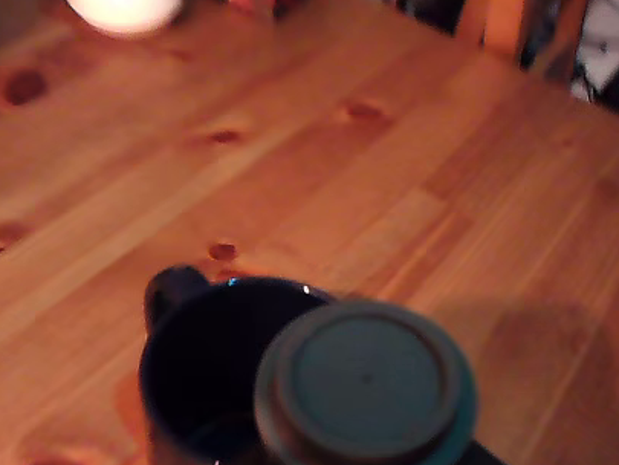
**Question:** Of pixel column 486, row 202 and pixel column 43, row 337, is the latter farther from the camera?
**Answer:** No

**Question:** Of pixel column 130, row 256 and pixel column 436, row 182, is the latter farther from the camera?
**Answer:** Yes

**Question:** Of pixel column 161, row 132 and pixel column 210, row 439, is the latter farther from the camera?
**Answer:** No

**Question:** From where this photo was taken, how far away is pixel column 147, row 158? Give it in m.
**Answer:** Roughly 0.444 m

